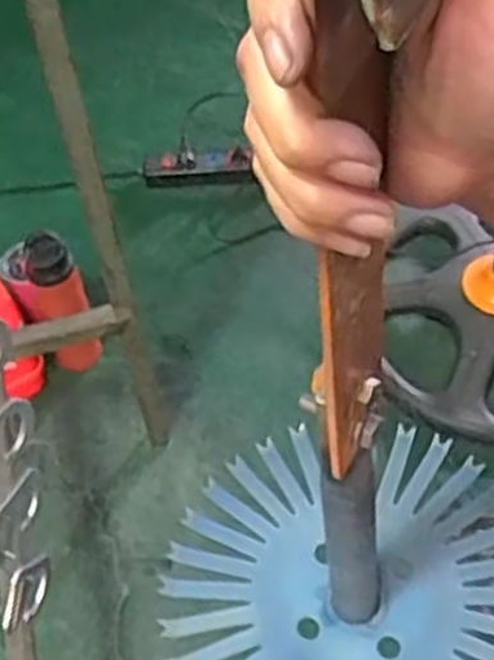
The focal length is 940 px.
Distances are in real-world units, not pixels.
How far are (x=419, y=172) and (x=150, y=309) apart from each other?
4.600ft

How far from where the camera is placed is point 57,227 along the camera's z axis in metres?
1.901

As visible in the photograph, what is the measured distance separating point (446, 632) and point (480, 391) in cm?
104.3

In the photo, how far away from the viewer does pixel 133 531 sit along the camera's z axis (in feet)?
4.750

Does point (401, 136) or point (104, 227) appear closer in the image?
point (401, 136)

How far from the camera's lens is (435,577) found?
52.9cm

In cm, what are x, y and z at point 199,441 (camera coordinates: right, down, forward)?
(-7.7, 17.7, 152.2)

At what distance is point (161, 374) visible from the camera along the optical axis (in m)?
1.536

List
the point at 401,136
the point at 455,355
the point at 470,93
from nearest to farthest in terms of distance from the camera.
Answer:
the point at 470,93 → the point at 401,136 → the point at 455,355

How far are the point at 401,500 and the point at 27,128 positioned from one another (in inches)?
67.45

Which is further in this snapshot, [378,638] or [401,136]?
[378,638]

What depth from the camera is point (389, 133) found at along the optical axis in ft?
0.906

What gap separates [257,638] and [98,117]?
1697 millimetres

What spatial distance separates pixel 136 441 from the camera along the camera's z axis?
1531 millimetres

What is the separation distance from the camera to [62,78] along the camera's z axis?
906mm

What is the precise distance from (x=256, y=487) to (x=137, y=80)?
167.9cm

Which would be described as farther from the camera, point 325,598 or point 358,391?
point 325,598

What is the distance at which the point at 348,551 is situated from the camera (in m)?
0.470

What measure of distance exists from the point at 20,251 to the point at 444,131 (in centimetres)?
132.2

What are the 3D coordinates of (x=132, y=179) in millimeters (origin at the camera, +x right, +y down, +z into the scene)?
(-234, -309, 1891)

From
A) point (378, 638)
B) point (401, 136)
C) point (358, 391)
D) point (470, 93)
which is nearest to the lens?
point (470, 93)

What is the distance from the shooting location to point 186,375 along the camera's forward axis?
1.554 metres

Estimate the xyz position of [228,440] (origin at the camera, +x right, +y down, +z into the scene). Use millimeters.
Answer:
(-32, 176, 1533)
